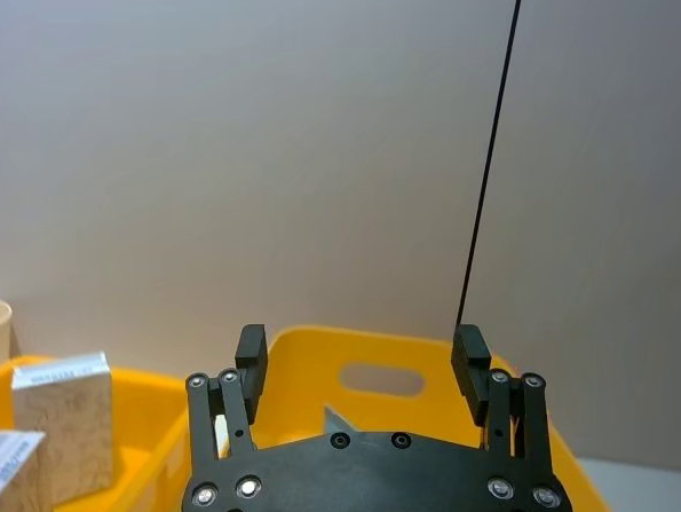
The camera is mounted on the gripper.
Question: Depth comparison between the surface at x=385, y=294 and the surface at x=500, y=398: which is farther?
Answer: The surface at x=385, y=294 is farther.

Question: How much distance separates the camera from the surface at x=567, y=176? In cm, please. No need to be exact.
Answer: Estimated at 40 cm.

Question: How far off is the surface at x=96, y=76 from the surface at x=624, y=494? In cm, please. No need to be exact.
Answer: Close to 63 cm.

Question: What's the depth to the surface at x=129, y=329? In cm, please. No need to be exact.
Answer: Depth: 47 cm.

